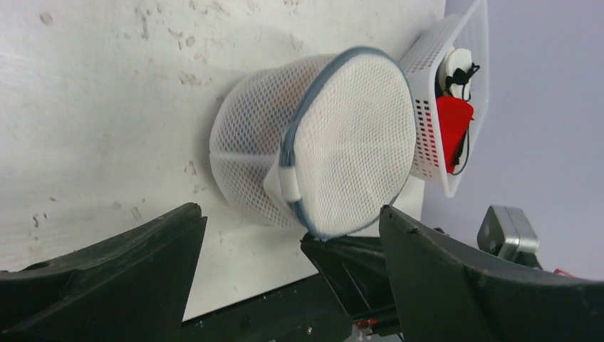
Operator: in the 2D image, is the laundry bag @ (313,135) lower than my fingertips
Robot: No.
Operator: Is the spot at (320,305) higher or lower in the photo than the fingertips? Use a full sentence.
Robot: The spot at (320,305) is lower in the photo.
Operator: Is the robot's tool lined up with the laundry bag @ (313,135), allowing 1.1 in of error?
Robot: yes
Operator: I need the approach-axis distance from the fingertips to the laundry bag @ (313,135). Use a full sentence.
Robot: The fingertips would draw level with the laundry bag @ (313,135) after a forward move of 0.063 m.
